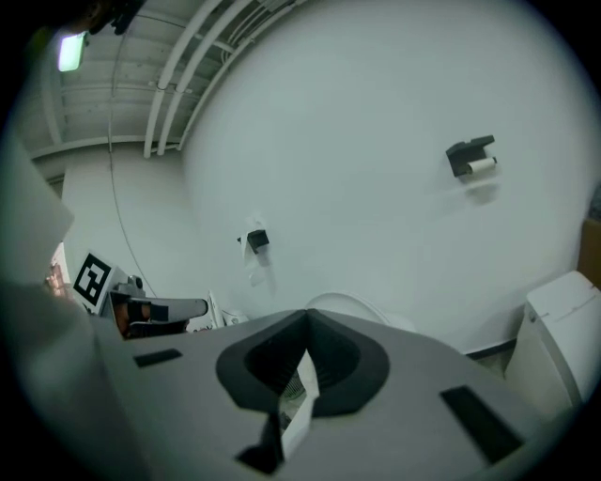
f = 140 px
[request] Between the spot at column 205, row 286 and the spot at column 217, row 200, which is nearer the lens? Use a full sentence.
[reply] Depth-wise, of the spot at column 217, row 200 and the spot at column 205, row 286, the nearer is the spot at column 217, row 200.
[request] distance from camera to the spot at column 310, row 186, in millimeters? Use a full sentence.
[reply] The spot at column 310, row 186 has a depth from the camera of 650 millimeters.
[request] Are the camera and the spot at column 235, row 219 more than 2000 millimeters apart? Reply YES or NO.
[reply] NO
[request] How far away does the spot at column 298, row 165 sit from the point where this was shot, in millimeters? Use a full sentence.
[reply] The spot at column 298, row 165 is at a depth of 652 millimeters.
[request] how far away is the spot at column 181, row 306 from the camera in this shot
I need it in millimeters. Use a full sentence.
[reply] The camera's distance to the spot at column 181, row 306 comes out to 132 millimeters.
